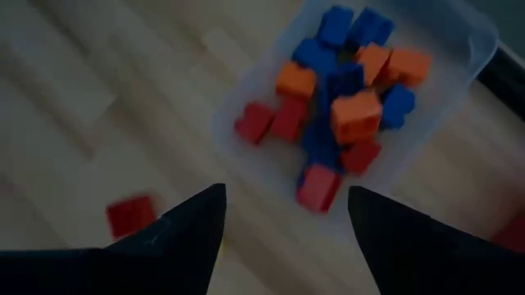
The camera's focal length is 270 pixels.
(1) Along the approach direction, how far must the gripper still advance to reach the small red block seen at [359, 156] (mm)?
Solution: 102 mm.
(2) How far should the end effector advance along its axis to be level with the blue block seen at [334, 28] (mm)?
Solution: 146 mm.
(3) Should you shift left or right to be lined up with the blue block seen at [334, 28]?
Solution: Right.
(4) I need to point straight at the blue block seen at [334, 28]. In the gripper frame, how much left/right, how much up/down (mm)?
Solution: Right: 46 mm, up: 72 mm.
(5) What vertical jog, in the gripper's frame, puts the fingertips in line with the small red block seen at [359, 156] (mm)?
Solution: Down: 24 mm.
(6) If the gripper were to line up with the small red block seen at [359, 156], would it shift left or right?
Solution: Right.
